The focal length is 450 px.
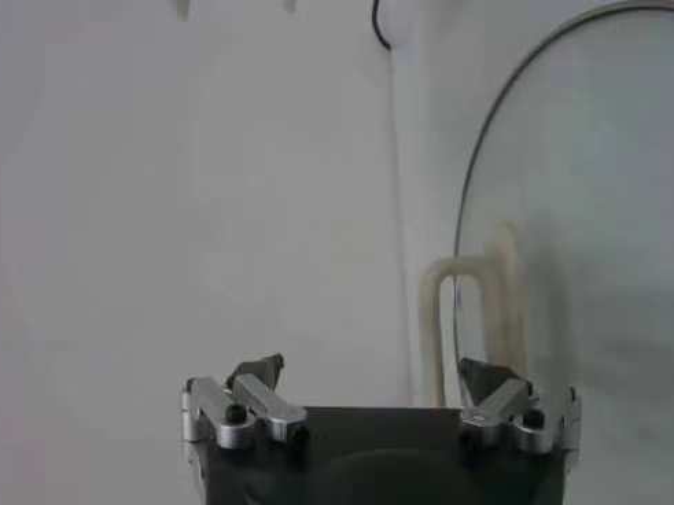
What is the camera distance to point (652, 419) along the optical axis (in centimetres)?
16.5

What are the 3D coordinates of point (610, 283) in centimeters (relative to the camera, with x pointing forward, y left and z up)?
(18.2, -11.3, -1.3)

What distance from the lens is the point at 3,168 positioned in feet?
1.77

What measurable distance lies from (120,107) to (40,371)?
32.0 cm

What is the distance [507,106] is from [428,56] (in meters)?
0.18

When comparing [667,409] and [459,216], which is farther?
[459,216]

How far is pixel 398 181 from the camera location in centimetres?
54.3

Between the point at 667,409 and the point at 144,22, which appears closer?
the point at 667,409

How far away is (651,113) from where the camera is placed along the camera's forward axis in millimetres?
154

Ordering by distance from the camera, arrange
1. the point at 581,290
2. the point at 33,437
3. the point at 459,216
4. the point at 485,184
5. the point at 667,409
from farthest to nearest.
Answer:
the point at 33,437, the point at 459,216, the point at 485,184, the point at 581,290, the point at 667,409

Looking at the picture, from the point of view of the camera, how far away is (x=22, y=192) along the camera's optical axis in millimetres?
539

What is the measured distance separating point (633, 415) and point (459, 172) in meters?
0.21

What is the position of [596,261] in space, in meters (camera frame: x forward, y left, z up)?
(0.189, -0.112, -0.004)

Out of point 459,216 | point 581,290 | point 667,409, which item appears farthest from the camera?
point 459,216

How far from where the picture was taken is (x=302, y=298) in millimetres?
540

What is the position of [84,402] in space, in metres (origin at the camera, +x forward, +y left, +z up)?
(0.522, 0.287, -0.171)

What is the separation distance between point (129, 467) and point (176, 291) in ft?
0.67

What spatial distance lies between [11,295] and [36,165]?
154 mm

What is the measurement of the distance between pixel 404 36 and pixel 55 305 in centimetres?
49.5

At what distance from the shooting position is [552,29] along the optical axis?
0.693ft

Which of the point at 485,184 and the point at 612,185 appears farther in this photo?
the point at 485,184

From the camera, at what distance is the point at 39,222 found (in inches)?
21.14

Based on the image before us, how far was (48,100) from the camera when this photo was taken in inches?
21.64
